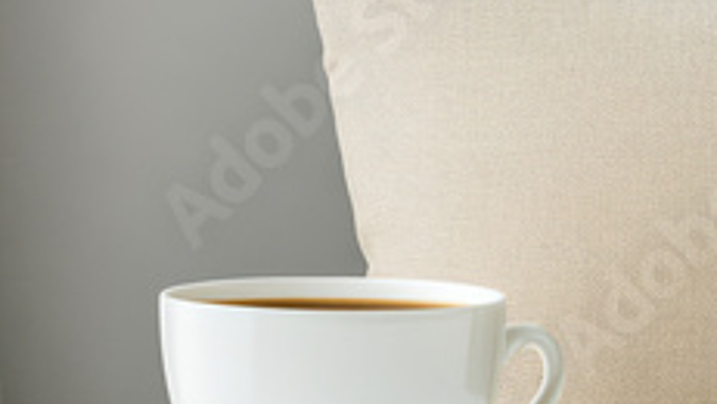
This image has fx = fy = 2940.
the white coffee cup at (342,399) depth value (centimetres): 78.7
